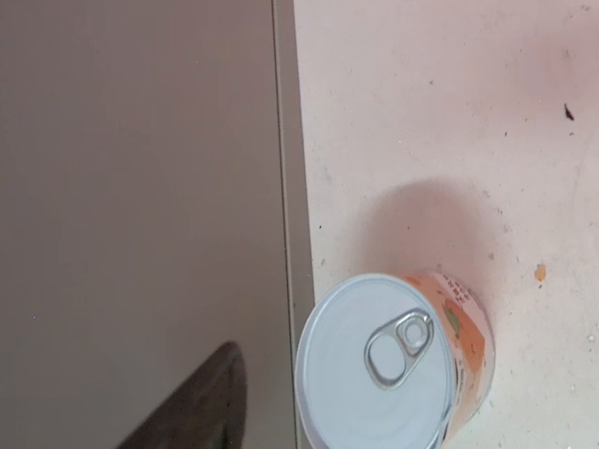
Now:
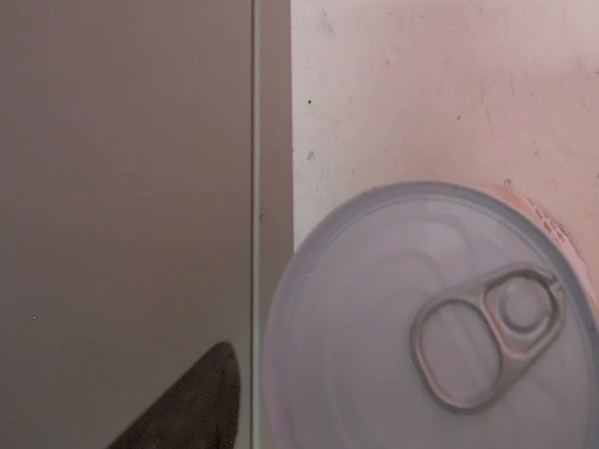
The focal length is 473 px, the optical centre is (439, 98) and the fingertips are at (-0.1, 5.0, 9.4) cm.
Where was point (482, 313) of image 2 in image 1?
[397, 335]
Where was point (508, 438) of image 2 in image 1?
[410, 395]
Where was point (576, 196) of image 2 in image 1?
[477, 270]
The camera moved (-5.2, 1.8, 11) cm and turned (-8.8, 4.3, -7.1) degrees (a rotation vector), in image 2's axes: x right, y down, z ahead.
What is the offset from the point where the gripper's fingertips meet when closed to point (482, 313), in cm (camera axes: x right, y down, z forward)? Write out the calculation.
Same point in image 1: (397, 335)
Lens distortion: small
With the camera's turn undone = (397, 335) rotated by (8.8, -4.3, 7.1) degrees = (341, 244)
Shift in x = 341 − 482 = -141 px
Pixels from centre = 341 − 439 = -98 px
Depth = (focal length × move right − pixels from centre × move ahead) / shift = (473 × (-5.2) − (-98) × 11) / (-141) = (-2459.6 − (-1078)) / (-141) = -1381.6 / (-141) = 9.8 cm
Right of the camera ≈ 0.9 cm
Down from the camera ≈ 4.2 cm
From the fingertips = (right, down, depth) − fingertips = (0.9, 4.2, 9.8) − (-0.1, 5.0, 9.4) = (1.0, -0.8, 0.4) cm
Between the fingers? maybe
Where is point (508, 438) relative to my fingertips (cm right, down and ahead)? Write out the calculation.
Same point in image 1: (410, 395)
Lens distortion: small
With the camera's turn undone = (410, 395) rotated by (8.8, -4.3, 7.1) degrees = (348, 297)
Shift in x = 348 − 508 = -160 px
Pixels from centre = 348 − 439 = -91 px
Depth = (focal length × move right − pixels from centre × move ahead) / shift = (473 × (-5.2) − (-91) × 11) / (-160) = (-2459.6 − (-1001)) / (-160) = -1458.6 / (-160) = 9.1 cm
Right of the camera ≈ 1.4 cm
Down from the camera ≈ 6.2 cm
From the fingertips = (right, down, depth) − fingertips = (1.4, 6.2, 9.1) − (-0.1, 5.0, 9.4) = (1.5, 1.2, -0.3) cm
Between the fingers? yes
